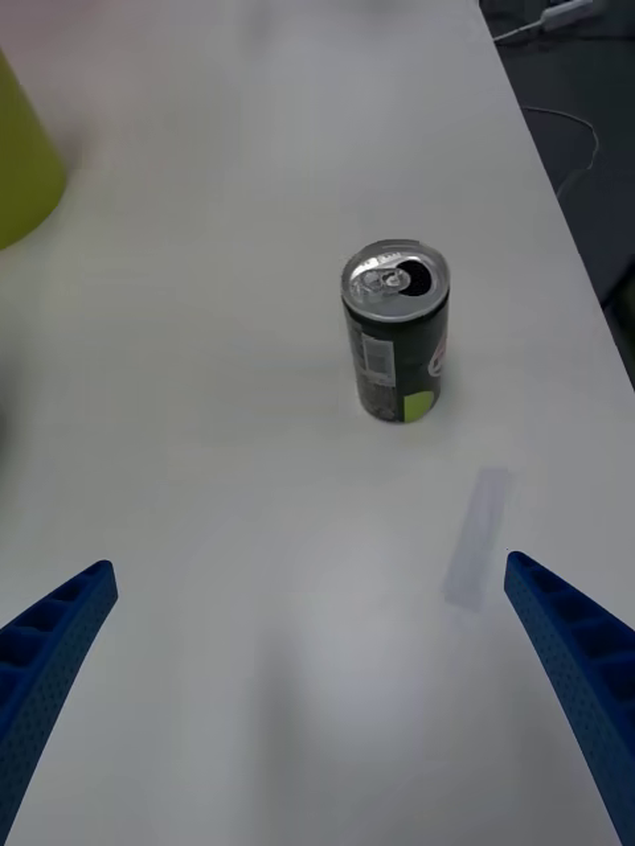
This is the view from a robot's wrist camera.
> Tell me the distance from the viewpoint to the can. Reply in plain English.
Roughly 0.241 metres from the viewpoint.
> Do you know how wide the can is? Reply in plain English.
0.049 metres or so.
